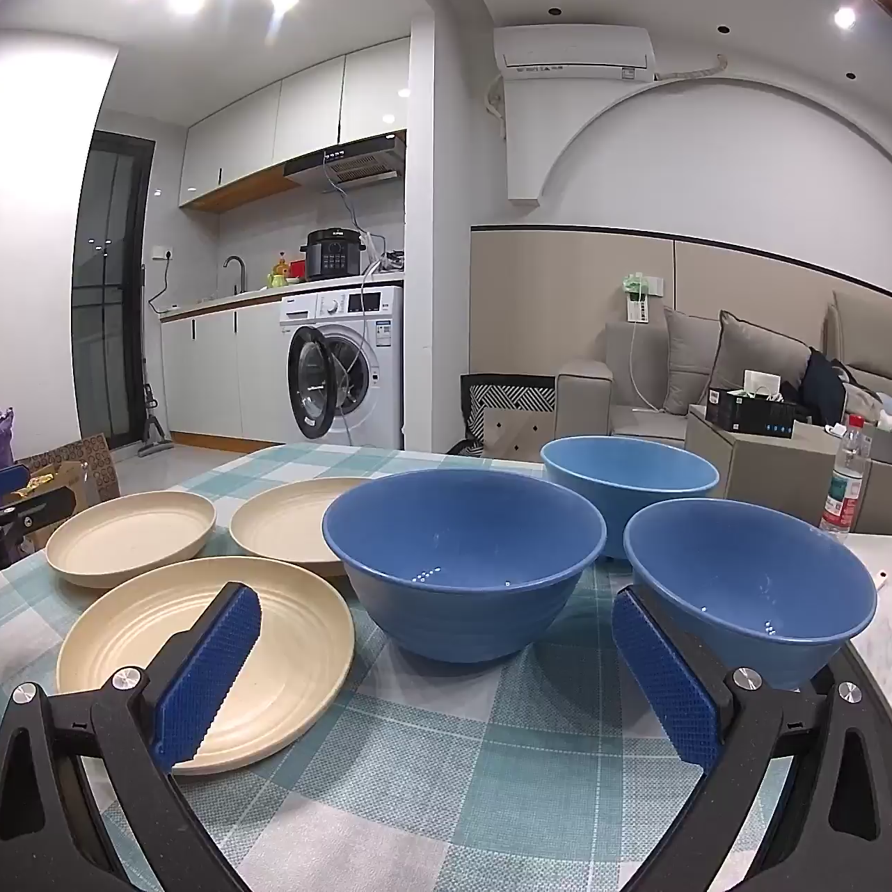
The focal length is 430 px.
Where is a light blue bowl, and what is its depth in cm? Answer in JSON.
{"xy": [630, 466], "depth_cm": 42.2}
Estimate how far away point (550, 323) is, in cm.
199.0
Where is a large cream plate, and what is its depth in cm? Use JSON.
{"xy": [298, 664], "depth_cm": 22.8}
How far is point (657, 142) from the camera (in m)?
1.49
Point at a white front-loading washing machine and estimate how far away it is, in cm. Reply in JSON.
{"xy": [344, 334], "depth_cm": 174.6}
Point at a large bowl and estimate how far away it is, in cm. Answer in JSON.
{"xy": [464, 563], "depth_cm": 31.0}
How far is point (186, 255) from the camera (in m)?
2.36
